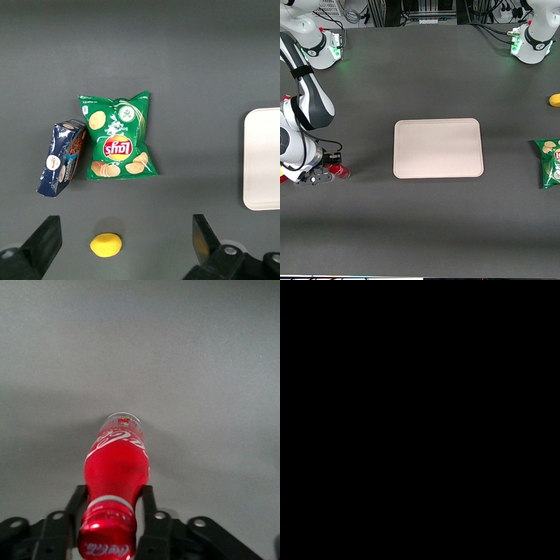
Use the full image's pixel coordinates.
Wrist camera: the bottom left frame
which is nearer, the bottle at (x=116, y=481) or pixel (x=78, y=435)
[1] the bottle at (x=116, y=481)
[2] pixel (x=78, y=435)
1
Along the viewing direction, how far away is pixel (x=118, y=385)?
[1] 126 mm
[2] 269 mm
[3] 578 mm
[4] 59 mm
2
Is it pixel (x=85, y=546) or pixel (x=158, y=421) that's farther from the camera?
[1] pixel (x=158, y=421)
[2] pixel (x=85, y=546)
1
what is distance of pixel (x=199, y=490) to the camera
[1] 208 mm
[2] 308 mm
2
What distance separates pixel (x=158, y=421) from the bottle at (x=116, y=481)?
[1] 577 mm
[2] 298 mm
[3] 154 mm
3
Not the pixel distance, the real one: how far is pixel (x=85, y=546) from pixel (x=197, y=302)?
[1] 259 mm
[2] 153 mm
1
